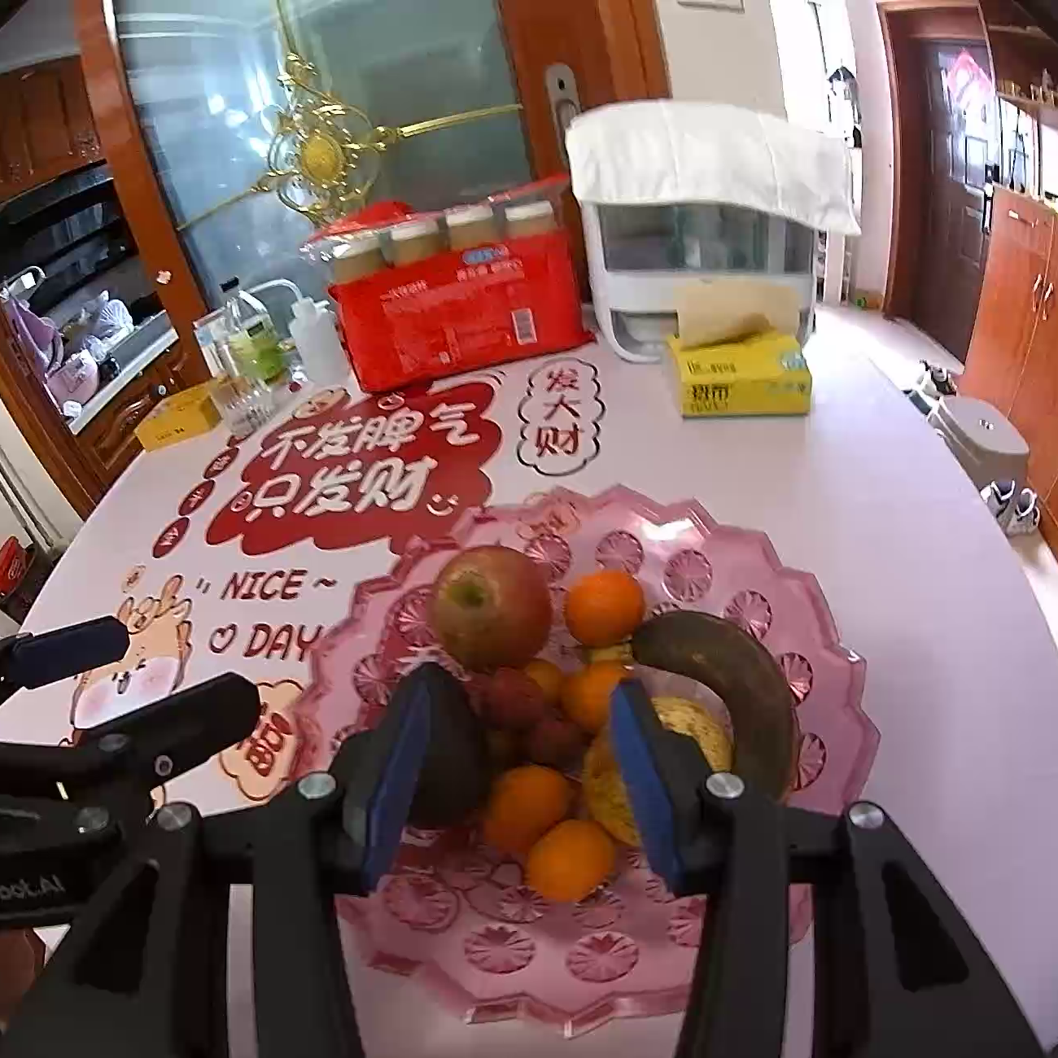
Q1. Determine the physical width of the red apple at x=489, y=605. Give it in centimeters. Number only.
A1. 6

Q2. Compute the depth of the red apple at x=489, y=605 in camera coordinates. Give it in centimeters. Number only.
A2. 24

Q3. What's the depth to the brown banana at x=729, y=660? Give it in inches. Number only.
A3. 8

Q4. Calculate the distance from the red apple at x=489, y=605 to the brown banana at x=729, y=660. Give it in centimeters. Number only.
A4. 12

